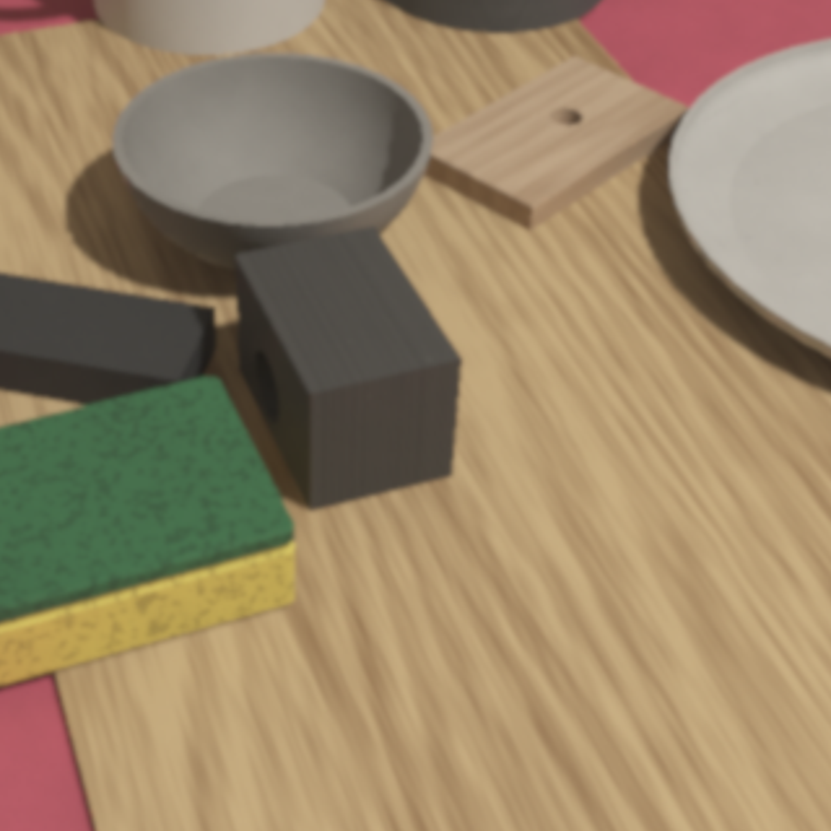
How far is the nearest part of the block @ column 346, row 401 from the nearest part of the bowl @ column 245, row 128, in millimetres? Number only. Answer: 14
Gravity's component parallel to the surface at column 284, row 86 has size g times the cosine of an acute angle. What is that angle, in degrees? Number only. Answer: 19
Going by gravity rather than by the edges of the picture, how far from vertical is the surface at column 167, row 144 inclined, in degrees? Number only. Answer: 30
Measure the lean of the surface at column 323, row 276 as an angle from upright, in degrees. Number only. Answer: 90
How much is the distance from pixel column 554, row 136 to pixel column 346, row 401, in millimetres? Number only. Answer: 183
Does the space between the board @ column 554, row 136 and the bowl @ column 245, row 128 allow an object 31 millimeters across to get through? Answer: Nope
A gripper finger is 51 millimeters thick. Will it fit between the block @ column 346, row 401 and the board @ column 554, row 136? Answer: Yep
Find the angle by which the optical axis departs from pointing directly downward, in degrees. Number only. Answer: 48
